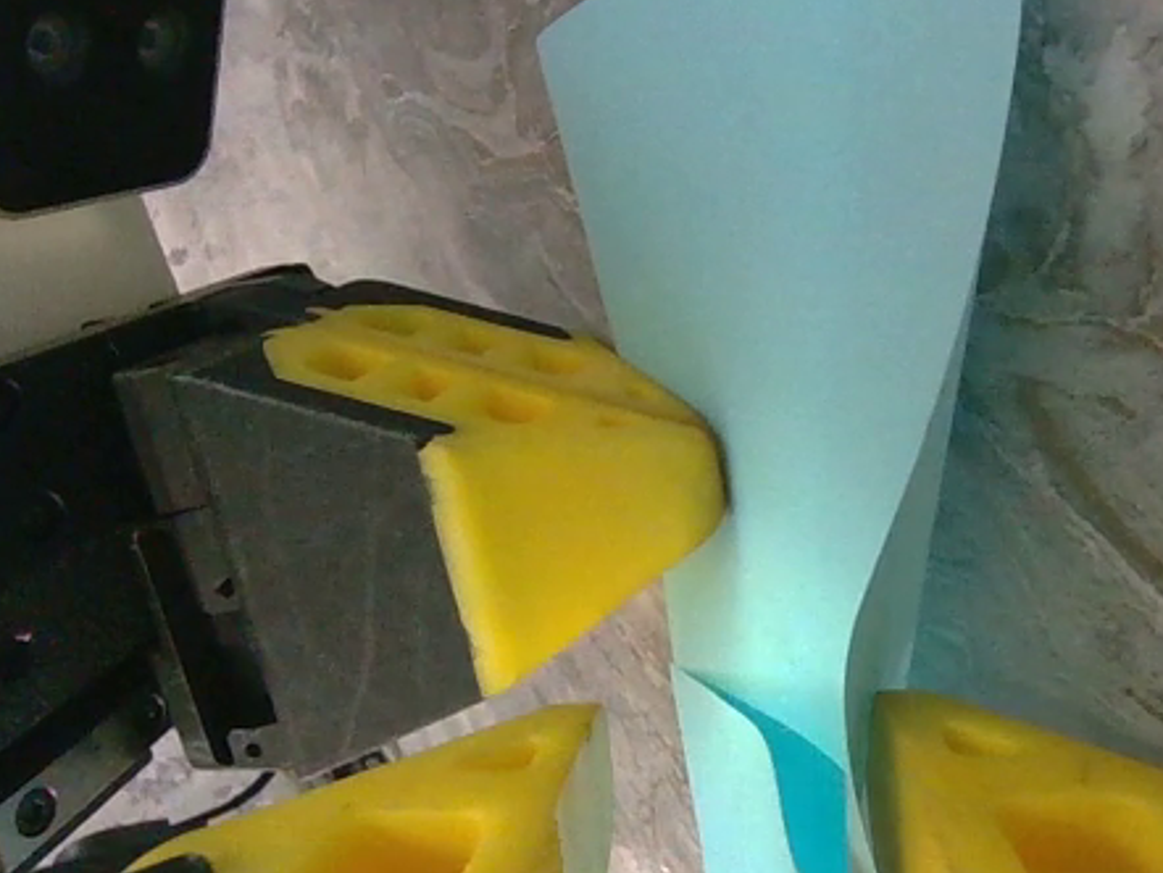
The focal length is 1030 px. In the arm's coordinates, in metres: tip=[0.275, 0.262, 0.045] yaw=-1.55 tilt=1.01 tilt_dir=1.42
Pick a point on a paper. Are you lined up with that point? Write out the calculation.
Paper: pixel (782, 101)
Spot straight below the gripper: (980, 643)
Offset right in the picture ~ -0.029 m
Offset up in the picture ~ 0.055 m
Picture right, in the arm's axes = (cos(yaw), sin(yaw)) = (cos(-1.55), sin(-1.55)) = (0.021, -1.000)
Picture up, in the arm's axes = (-sin(yaw), cos(yaw)) = (1.000, 0.021)
Move = offset right * picture right + offset up * picture up = -0.029 * (0.021, -1.000) + 0.055 * (1.000, 0.021) = (0.054, 0.030) m
New position = tip + move = (0.275, 0.262) + (0.054, 0.030) = (0.329, 0.292) m
Length of the move = sqrt(0.054**2 + 0.030**2) = 0.062 m
Lined up (within 0.02 m)? 0.062 >= 0.02, so no
